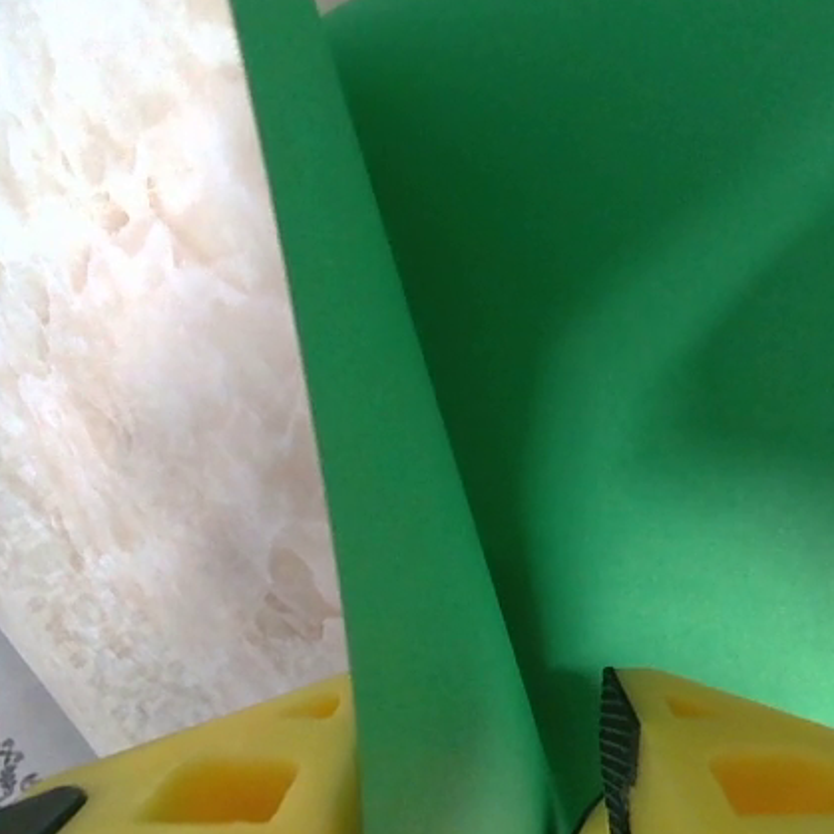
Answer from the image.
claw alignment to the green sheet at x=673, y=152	0.02 m to the right, 0.06 m up
